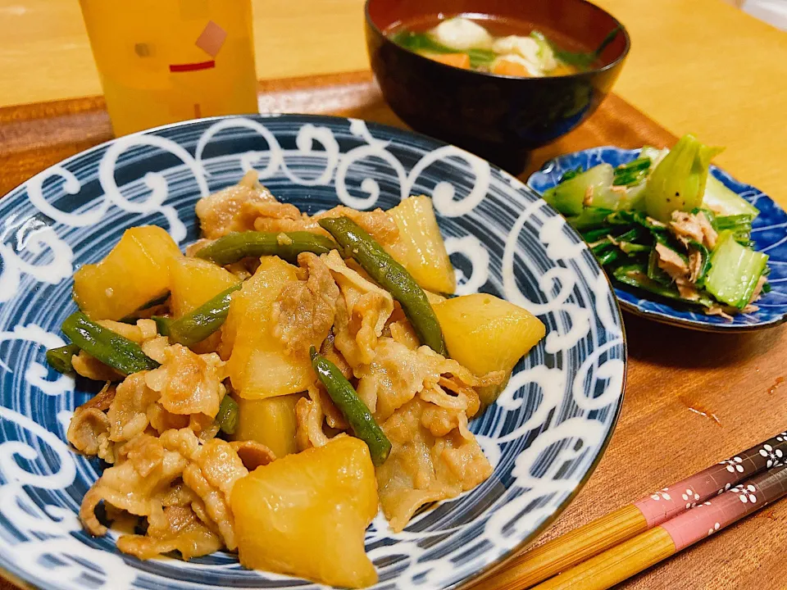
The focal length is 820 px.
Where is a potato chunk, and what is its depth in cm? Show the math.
Location: (259, 338)
Edges: (262, 258), (266, 396)
Span in the image = sqrt((266 - 262)**2 + (396 - 258)**2) = 138 px
Actual span ~ 4.2 cm
Depth = focal length * actual span / span in the image = 820 * 4.2 / 138 = 25.0 cm
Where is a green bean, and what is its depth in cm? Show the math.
Location: (265, 246)
Edges: (197, 251), (335, 244)
Span in the image = sqrt((335 - 197)**2 + (251 - 244)**2) = 138 px
Actual span ~ 4.6 cm
Depth = focal length * actual span / span in the image = 820 * 4.6 / 138 = 27.3 cm
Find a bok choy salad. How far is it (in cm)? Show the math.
Location: (668, 227)
Edges: (568, 171), (768, 284)
Span in the image = sqrt((768 - 568)**2 + (284 - 171)**2) = 230 px
Actual span ~ 9.2 cm
Depth = focal length * actual span / span in the image = 820 * 9.2 / 230 = 32.8 cm
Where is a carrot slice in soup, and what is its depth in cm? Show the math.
Location: (450, 59)
Edges: (421, 54), (469, 62)
Span in the image = sqrt((469 - 421)**2 + (62 - 54)**2) = 49 px
Actual span ~ 2.2 cm
Depth = focal length * actual span / span in the image = 820 * 2.2 / 49 = 36.8 cm
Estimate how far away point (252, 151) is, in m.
0.309
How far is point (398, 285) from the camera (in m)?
0.266
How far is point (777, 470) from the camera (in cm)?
26.5
